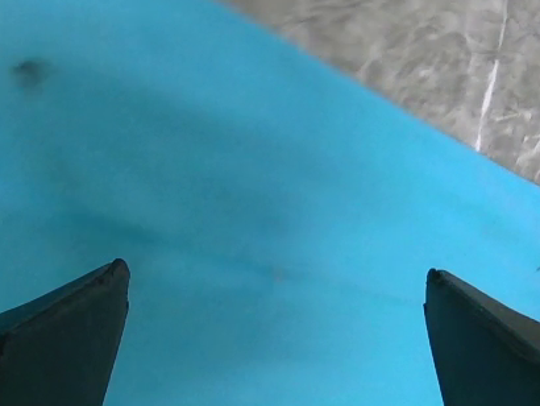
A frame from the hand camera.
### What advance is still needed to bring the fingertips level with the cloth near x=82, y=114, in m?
0.068 m

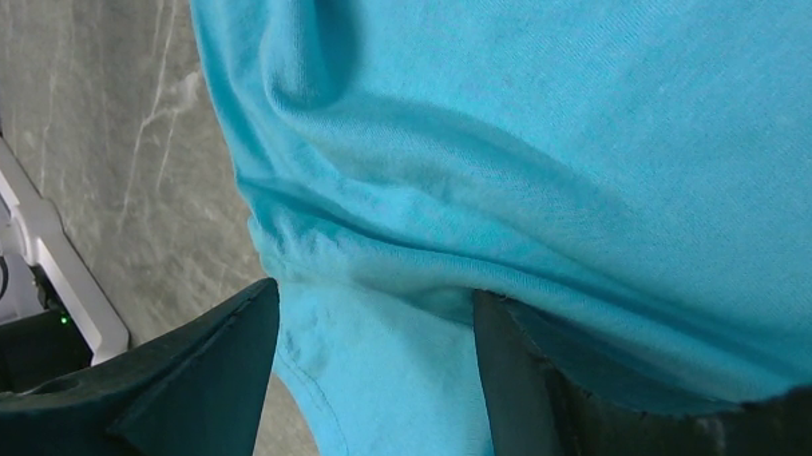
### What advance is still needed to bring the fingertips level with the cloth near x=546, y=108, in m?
0.020 m

